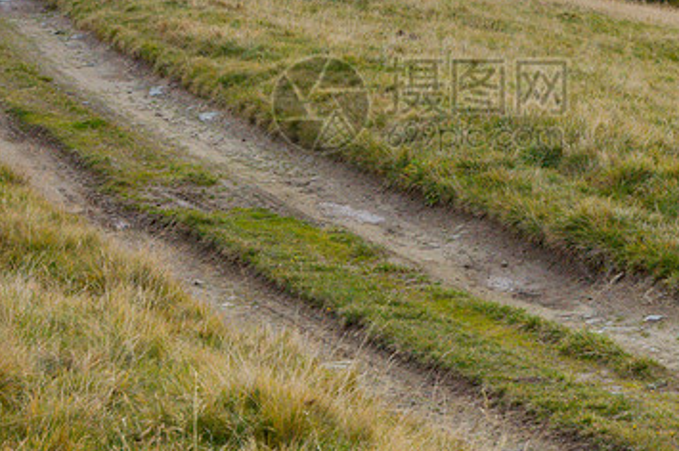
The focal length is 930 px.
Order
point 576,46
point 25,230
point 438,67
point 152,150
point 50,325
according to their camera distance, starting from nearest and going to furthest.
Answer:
point 50,325 → point 25,230 → point 152,150 → point 438,67 → point 576,46

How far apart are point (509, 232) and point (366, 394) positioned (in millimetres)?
5025

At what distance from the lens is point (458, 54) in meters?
19.1

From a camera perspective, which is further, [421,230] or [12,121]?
[12,121]

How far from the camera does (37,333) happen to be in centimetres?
649

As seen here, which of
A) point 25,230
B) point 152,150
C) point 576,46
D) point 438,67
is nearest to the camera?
point 25,230

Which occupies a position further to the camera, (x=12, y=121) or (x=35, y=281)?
(x=12, y=121)

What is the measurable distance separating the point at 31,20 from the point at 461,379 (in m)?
17.6

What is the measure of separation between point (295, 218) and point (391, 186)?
64.2 inches

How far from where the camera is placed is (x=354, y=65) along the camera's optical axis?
1691 cm

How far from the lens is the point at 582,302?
9.33 meters

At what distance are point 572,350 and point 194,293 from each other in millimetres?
3674

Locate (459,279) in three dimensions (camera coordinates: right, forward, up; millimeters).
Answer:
(1284, 9877, -556)

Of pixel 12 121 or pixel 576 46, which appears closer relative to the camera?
pixel 12 121

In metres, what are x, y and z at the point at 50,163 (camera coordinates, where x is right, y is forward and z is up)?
(-3.91, 13.07, 0.89)

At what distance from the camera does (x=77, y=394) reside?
18.1ft

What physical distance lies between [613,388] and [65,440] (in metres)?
4.32

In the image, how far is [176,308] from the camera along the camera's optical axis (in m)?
7.85

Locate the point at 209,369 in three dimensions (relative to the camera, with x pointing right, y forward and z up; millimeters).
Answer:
(-784, 5985, -866)

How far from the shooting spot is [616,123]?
13.5 meters

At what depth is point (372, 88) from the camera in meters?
15.6

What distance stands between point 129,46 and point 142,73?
1418 millimetres

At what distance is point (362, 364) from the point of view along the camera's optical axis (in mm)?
7976
